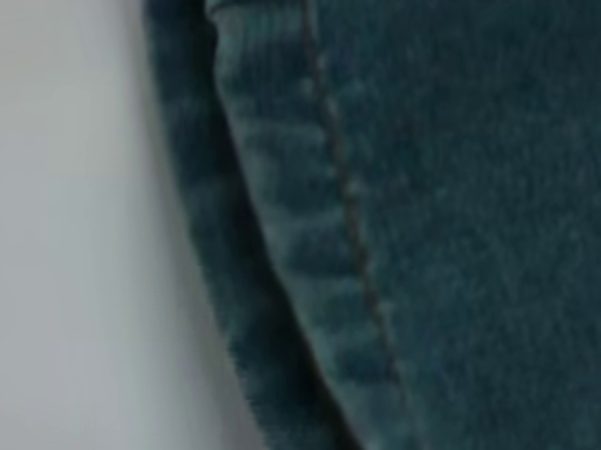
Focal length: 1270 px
[request] I need to know: is the point at (x=118, y=40) over 100 mm from the camera? Return a boolean.
[reply] true
[request] I'm wondering how far the point at (x=187, y=405) is from the point at (x=308, y=82). Use mm.
[reply] 57
[request] I want to know how far the point at (x=308, y=82) is from the camera. Use mm.
[reply] 212
[request] Find out if the point at (x=187, y=405) is farther than 500 mm from the camera
Return a boolean.
[reply] false
[request] Distance between the point at (x=572, y=367) and the point at (x=459, y=72) please
Use mm.
[reply] 53
[request] Is the point at (x=459, y=72) less than 100 mm away from where the picture was taken? Return a boolean.
[reply] false
